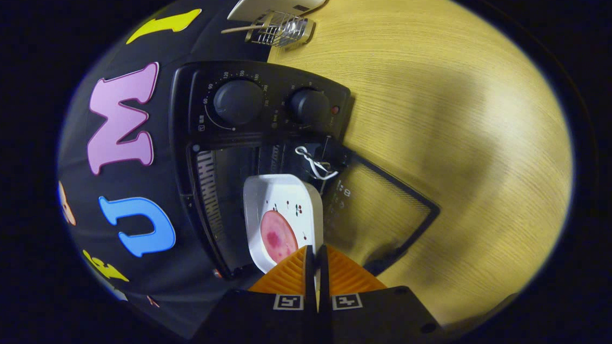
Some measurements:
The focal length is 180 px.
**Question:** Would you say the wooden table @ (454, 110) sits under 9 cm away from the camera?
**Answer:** No

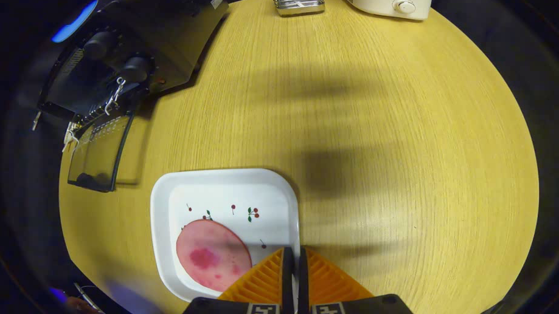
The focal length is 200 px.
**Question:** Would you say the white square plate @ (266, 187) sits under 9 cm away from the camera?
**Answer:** No

